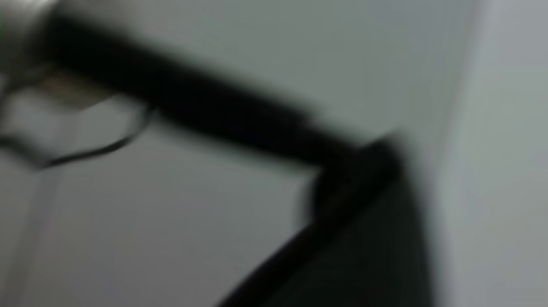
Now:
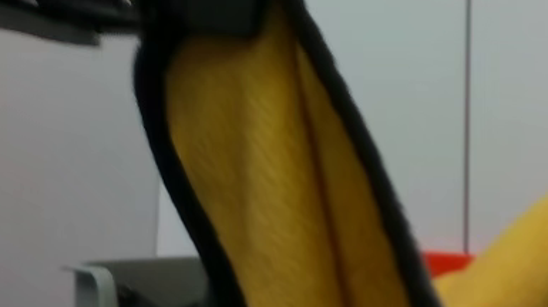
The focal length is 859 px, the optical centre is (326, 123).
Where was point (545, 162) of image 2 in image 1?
out of view
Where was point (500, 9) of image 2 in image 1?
out of view
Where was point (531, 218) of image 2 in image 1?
out of view
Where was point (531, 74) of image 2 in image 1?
out of view
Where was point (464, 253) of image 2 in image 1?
out of view
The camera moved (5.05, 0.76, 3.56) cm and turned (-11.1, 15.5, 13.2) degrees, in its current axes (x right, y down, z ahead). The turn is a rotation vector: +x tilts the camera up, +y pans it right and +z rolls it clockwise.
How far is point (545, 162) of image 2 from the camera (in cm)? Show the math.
Same point in image 1: out of view, so can't triangulate
Estimated depth ≈ 54.0 cm
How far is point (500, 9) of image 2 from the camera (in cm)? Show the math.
Same point in image 1: out of view, so can't triangulate
Estimated depth ≈ 56.9 cm
